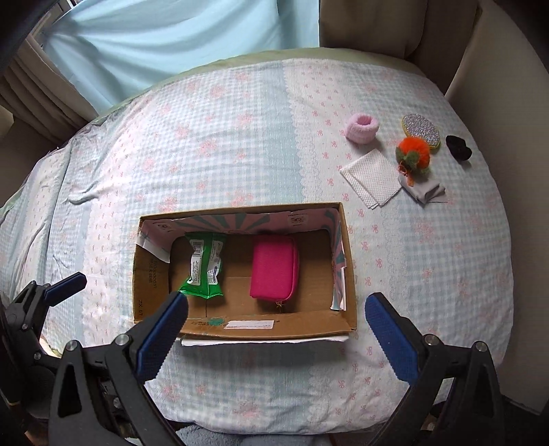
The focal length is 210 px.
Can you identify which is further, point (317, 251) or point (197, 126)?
point (197, 126)

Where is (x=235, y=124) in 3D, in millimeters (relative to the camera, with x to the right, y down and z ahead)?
(-84, -240, 416)

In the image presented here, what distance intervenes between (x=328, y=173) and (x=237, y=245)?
0.21 meters

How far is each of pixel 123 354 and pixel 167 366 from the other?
1.161 feet

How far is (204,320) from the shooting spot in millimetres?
292

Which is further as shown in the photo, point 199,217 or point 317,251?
point 317,251

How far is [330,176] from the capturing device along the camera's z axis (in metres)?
0.36

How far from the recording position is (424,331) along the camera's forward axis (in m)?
0.27

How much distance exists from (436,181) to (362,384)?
0.40m

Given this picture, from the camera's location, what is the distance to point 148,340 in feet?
0.23

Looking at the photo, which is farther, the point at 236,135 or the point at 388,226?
the point at 236,135

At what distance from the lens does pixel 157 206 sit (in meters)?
0.39

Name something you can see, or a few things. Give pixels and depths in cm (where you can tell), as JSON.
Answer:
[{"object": "folded white cloth", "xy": [372, 178], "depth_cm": 34.6}, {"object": "cardboard box", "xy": [268, 328], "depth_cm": 24.2}, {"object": "light blue curtain", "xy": [165, 38]}, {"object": "pale pink fluffy scrunchie", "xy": [362, 128], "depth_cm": 33.0}, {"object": "black scrunchie", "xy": [458, 147]}, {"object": "bright pink zip pouch", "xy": [275, 268], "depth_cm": 29.5}]

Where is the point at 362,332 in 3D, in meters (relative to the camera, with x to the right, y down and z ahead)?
(0.140, 0.157, 0.287)

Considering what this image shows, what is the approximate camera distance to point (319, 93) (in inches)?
16.37

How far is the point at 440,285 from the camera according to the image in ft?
0.92

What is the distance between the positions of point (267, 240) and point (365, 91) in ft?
1.47

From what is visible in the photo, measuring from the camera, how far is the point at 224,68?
19.27 inches
